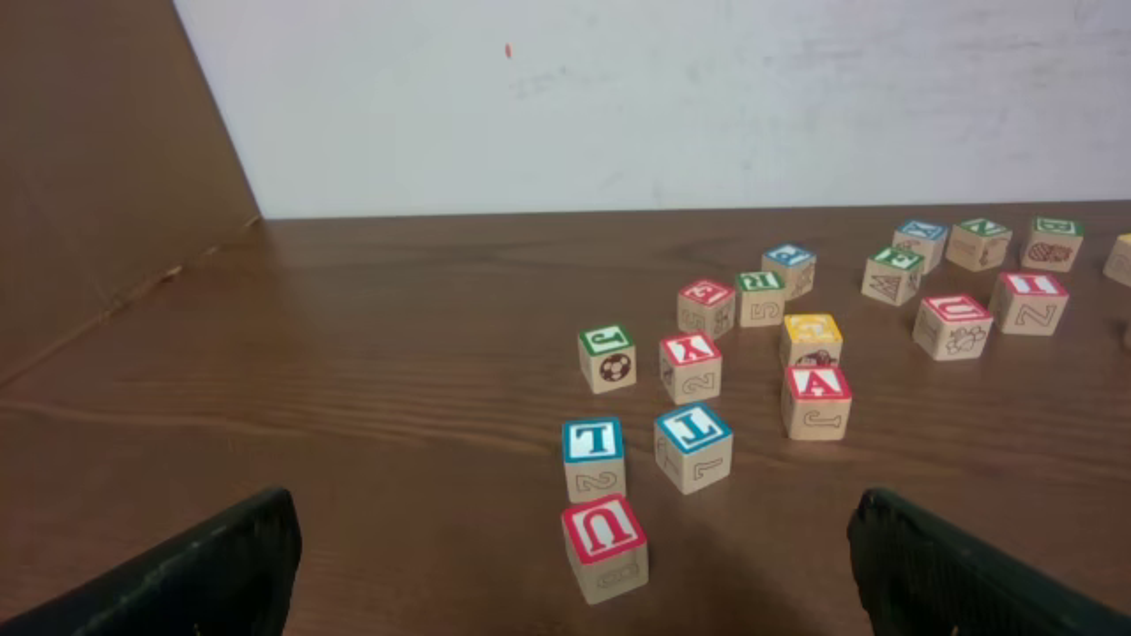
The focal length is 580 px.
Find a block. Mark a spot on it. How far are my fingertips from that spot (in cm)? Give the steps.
Where the fingertips would meet: pixel (563, 521), depth ~ 9.5 cm
Block: pixel (607, 541), depth ~ 24.5 cm
Forward = object depth - fingertip depth = 24.5 - 9.5 = 15.0 cm
Right of the fingertips ~ 1.7 cm
Down from the fingertips ~ 6.1 cm
Total distance = sqrt(forward**2 + right**2 + down**2) = sqrt(15.0**2 + 1.7**2 + 6.1**2) = 16.3 cm
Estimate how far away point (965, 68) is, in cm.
49.3
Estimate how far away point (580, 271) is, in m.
0.516
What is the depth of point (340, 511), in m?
0.312
